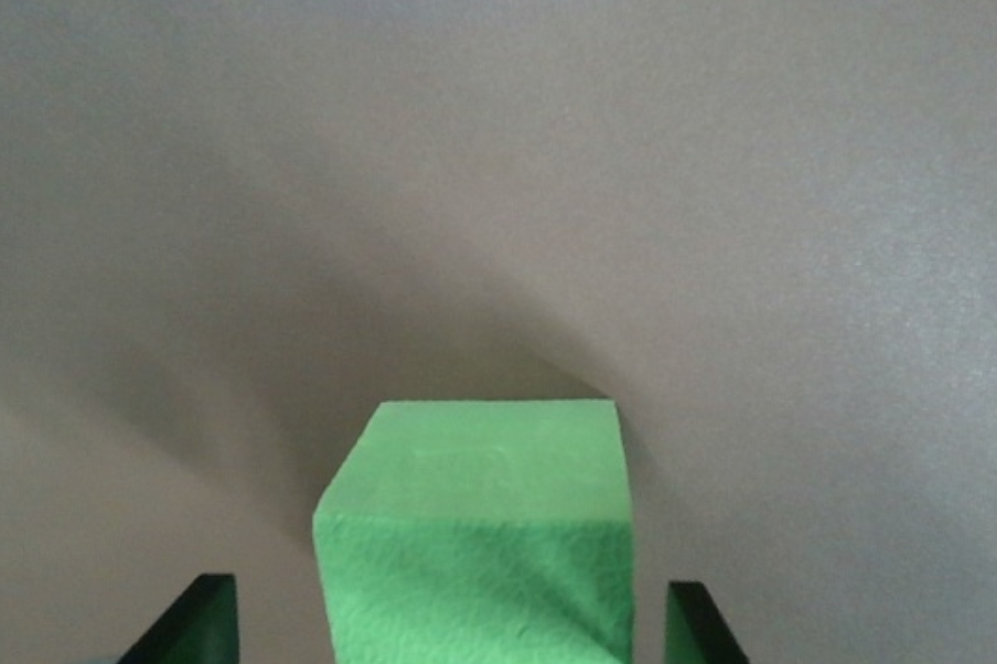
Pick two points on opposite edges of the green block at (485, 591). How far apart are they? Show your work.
Physical size: about 5.6 cm
Edges: (324, 591), (631, 591)
Apparent size = 631 - 324 = 307 px
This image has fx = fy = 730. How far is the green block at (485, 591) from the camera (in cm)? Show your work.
Depth = focal length * physical size / apparent size = 730 * 5.6 / 307 = 13.3 cm
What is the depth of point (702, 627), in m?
0.13
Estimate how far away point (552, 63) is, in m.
0.16
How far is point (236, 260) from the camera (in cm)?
18.3
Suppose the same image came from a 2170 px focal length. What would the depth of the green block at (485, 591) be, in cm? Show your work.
Depth = focal length * physical size / apparent size = 2170 * 5.6 / 307 = 39.6 cm
